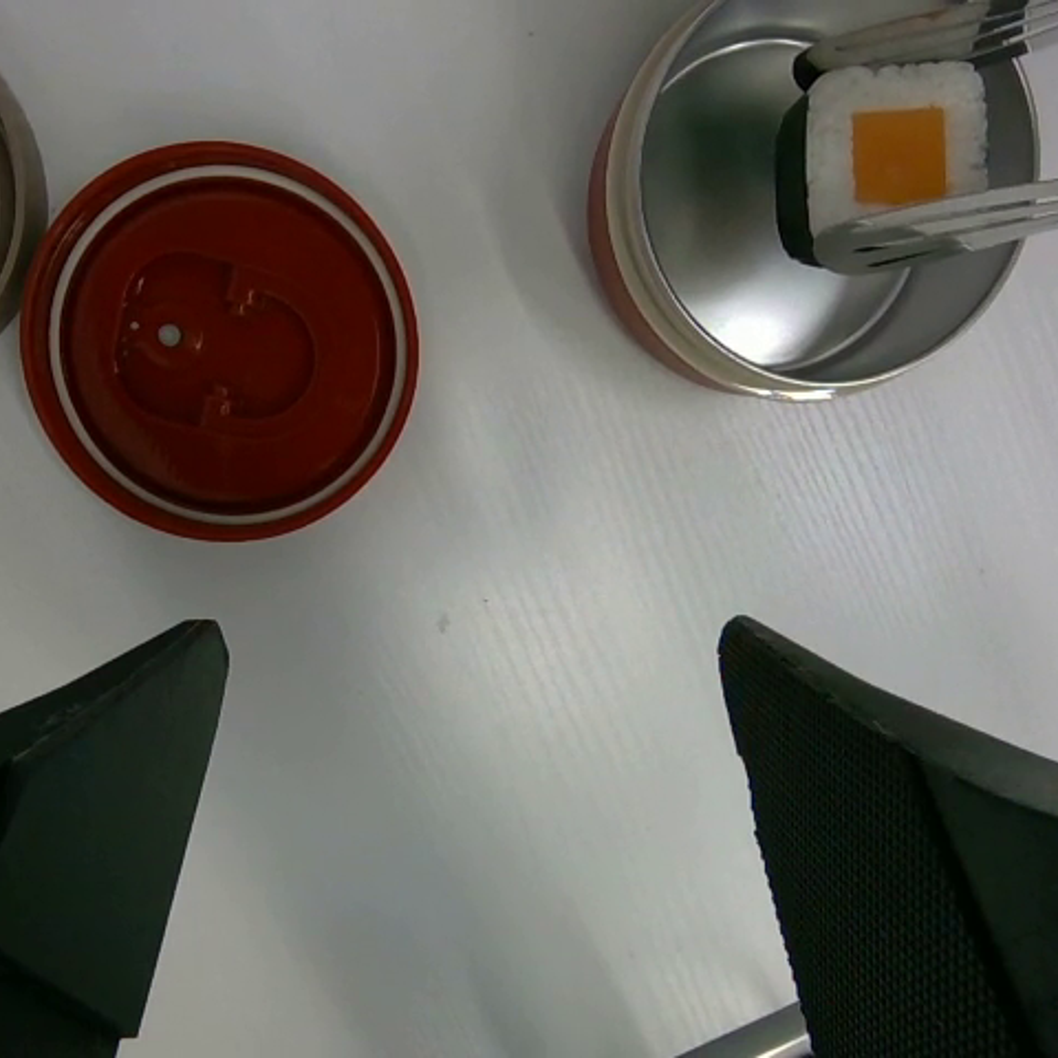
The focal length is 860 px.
**Quick one: the red lid wider than 7 in? (yes/no)**
No

**Which horizontal direction must the red lid itself travel to be centred in the picture?**
Right

